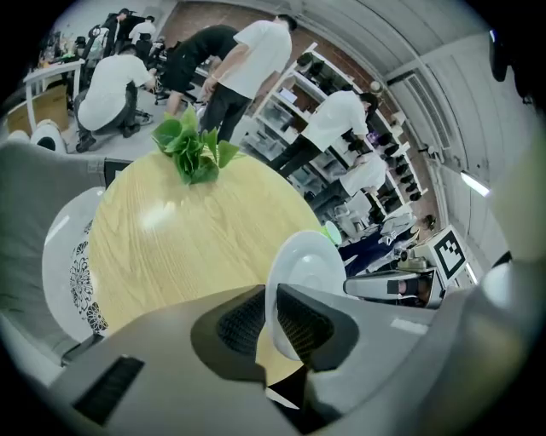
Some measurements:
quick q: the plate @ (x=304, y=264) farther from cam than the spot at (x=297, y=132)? no
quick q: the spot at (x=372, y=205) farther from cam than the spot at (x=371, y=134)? yes
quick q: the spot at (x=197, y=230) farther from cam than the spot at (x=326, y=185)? no
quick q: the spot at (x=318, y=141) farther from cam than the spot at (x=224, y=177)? yes
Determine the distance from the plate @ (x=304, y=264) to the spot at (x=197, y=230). ~0.18 m
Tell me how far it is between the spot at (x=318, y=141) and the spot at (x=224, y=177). ~1.24 m
